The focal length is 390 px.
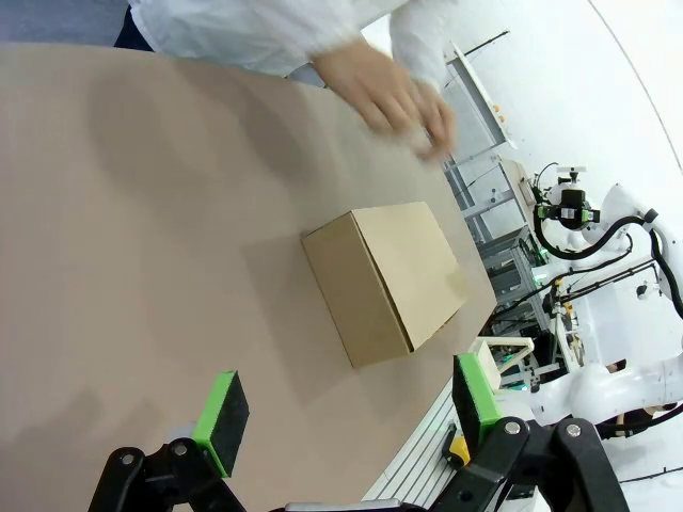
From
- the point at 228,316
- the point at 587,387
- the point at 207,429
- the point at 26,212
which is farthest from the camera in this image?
the point at 587,387

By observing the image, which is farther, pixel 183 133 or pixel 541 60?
pixel 541 60

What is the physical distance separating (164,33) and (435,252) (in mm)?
531

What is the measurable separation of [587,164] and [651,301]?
1592 mm

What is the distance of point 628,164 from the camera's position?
303.4 centimetres

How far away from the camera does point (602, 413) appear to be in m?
0.70

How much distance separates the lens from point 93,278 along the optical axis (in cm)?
26.8

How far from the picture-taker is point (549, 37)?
305.7cm

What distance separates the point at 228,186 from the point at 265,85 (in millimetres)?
220

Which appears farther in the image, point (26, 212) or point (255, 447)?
point (255, 447)

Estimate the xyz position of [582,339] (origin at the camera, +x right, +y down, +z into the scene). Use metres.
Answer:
(1.686, 0.546, 2.328)

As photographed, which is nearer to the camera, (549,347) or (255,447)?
(255,447)

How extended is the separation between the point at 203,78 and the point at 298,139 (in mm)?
173

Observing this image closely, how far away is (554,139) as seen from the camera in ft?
10.99

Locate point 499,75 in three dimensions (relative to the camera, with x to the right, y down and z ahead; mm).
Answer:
(1617, -1915, 3430)

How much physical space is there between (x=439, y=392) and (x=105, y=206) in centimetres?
57.0

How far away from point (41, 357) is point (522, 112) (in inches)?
162.64

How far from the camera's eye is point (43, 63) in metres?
0.26

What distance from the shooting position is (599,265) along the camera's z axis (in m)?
2.10

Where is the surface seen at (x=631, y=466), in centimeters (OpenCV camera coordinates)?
(226.8, 160.6, 211.4)

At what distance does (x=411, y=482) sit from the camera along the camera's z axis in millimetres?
693

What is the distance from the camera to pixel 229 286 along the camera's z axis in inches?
14.88

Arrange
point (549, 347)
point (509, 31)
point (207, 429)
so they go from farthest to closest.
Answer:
1. point (509, 31)
2. point (549, 347)
3. point (207, 429)
